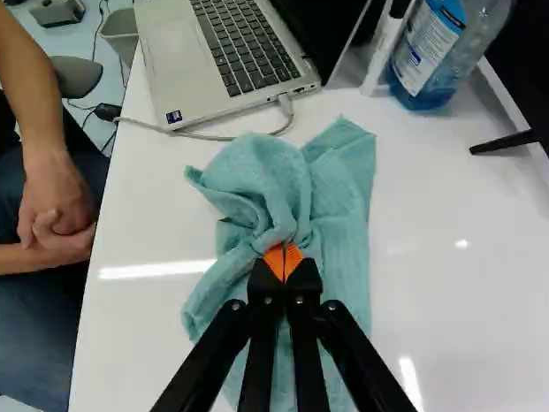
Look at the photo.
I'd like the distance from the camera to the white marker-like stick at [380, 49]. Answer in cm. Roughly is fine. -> Roughly 24 cm
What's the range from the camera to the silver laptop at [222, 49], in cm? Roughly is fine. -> Roughly 32 cm
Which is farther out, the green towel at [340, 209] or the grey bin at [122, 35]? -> The grey bin
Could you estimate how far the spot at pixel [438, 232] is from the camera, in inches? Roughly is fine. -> Roughly 9 in
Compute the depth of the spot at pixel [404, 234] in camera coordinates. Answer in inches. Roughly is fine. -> Roughly 9 in
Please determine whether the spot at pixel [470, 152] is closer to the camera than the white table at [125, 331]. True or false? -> False
